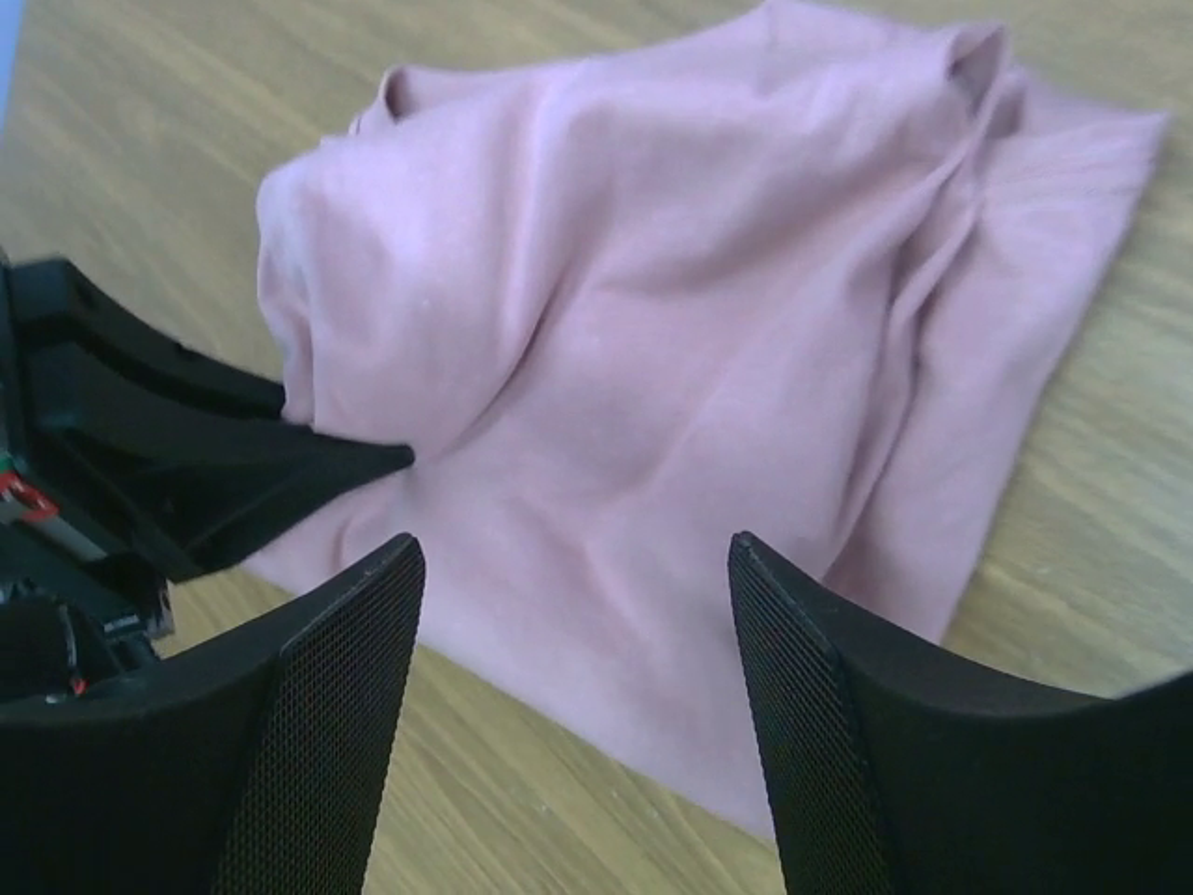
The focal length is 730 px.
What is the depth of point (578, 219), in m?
0.210
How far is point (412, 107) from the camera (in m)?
0.268
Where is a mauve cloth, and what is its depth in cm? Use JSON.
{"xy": [759, 271], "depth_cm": 19.9}
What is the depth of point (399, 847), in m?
0.310
